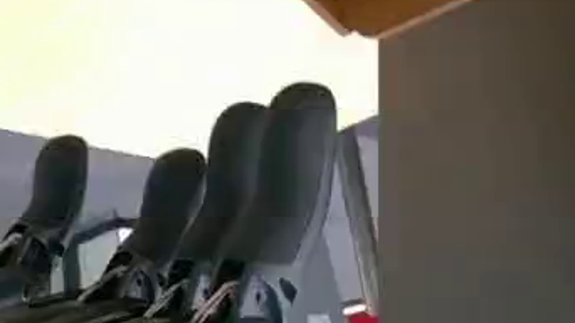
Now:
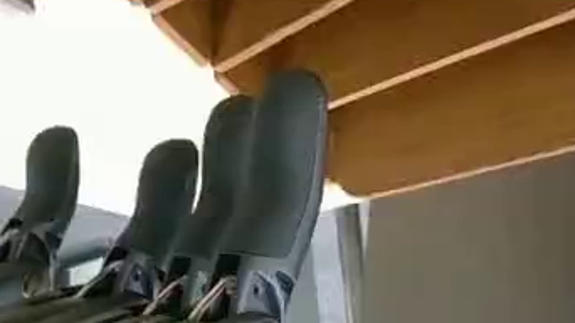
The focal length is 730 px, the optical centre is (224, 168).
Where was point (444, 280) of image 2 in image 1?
[456, 136]
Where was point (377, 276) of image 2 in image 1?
[392, 145]
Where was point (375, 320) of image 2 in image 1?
[394, 183]
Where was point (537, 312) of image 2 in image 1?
[545, 148]
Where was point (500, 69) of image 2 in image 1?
out of view
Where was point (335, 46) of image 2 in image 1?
out of view
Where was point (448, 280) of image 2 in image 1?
[459, 136]
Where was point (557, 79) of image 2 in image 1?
out of view
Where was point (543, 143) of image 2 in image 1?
out of view
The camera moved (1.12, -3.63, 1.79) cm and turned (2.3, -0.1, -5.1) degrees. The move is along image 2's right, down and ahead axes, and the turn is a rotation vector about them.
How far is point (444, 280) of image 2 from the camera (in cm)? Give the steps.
Match in image 1: (456, 136)
Lens distortion: small
With the camera's turn undone = (456, 136) rotated by (-2.3, 0.1, 5.1) degrees = (458, 186)
Disparity in y = 186 - 280 = -94 px
Pixels from centre = 186 - 168 = 18 px
Depth = (focal length × move down - pixels from centre × move ahead) / disparity = (730 × (-3.63) - 18 × 1.79) / (-94) = (-2649.9 - 32.22) / (-94) = -2682.12 / (-94) = 28.5 cm
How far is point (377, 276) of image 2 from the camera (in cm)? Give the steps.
Match in image 1: (392, 145)
Lens distortion: small
With the camera's turn undone = (392, 145) rotated by (-2.3, 0.1, 5.1) degrees = (393, 189)
Disparity in y = 189 - 276 = -87 px
Pixels from centre = 189 - 168 = 21 px
Depth = (focal length × move down - pixels from centre × move ahead) / disparity = (730 × (-3.63) - 21 × 1.79) / (-87) = (-2649.9 - 37.59) / (-87) = -2687.49 / (-87) = 30.9 cm
